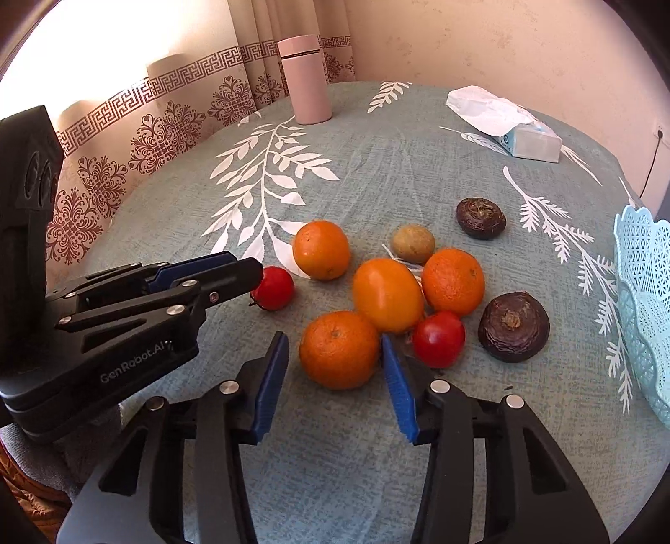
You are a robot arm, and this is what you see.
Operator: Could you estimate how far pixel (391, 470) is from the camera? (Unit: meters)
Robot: 0.090
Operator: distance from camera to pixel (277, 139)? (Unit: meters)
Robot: 0.339
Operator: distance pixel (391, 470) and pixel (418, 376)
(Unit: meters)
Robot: 0.054
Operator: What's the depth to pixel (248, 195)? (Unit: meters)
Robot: 0.254
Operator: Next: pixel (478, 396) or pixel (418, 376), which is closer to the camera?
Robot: pixel (418, 376)
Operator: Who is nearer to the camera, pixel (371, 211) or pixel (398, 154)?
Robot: pixel (371, 211)
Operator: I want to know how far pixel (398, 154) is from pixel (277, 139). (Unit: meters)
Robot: 0.183
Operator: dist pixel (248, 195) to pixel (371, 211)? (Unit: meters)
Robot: 0.132
